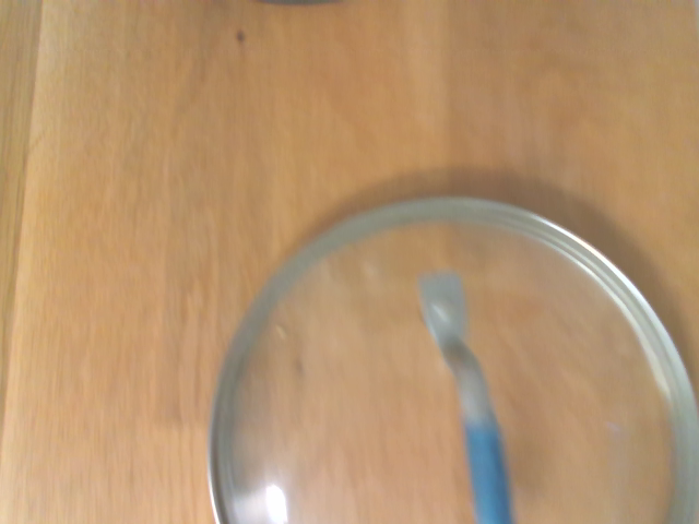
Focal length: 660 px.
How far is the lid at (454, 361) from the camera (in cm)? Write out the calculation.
Physical span ≈ 15.2 cm
Opposite edges: (226, 361), (679, 361)
Span in pixels = 679 − 226 = 453 px
Distance = focal length × physical span / span in pixels = 660 × 15.2 / 453 = 22.1 cm
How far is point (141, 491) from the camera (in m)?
0.216
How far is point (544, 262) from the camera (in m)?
0.231
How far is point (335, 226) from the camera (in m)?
0.232
